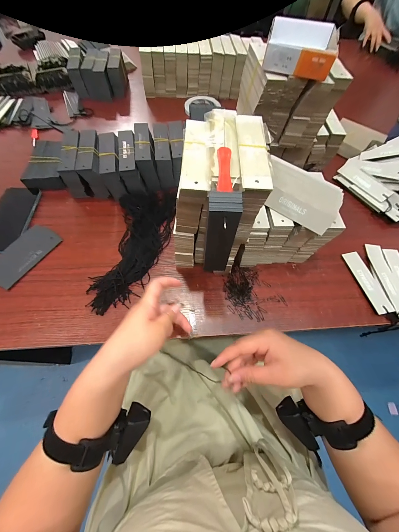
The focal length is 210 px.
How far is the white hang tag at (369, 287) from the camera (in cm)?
40.5
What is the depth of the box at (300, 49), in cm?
32.9
